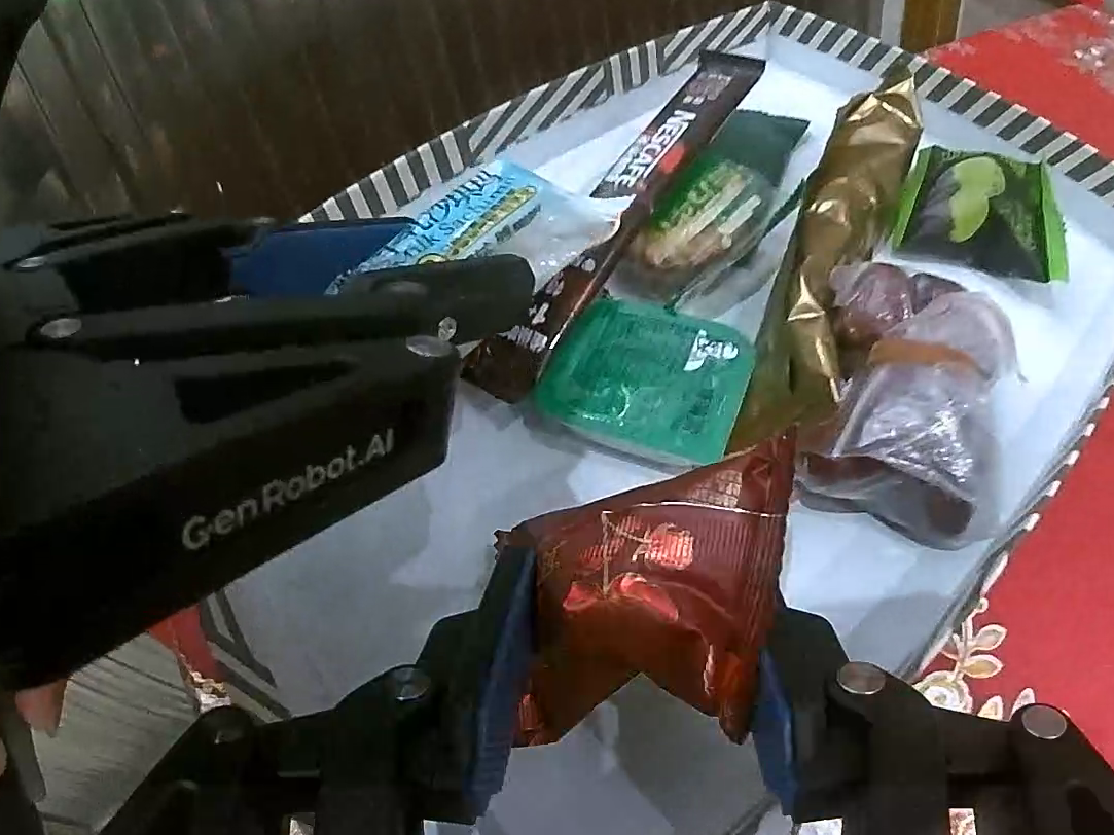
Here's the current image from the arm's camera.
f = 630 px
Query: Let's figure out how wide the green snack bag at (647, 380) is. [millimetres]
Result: 52mm
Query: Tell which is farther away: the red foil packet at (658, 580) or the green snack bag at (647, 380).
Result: the green snack bag
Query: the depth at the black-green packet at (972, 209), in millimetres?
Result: 186mm
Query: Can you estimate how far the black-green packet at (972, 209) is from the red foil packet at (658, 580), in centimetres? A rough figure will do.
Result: 17cm
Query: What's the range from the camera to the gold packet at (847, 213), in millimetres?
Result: 176mm
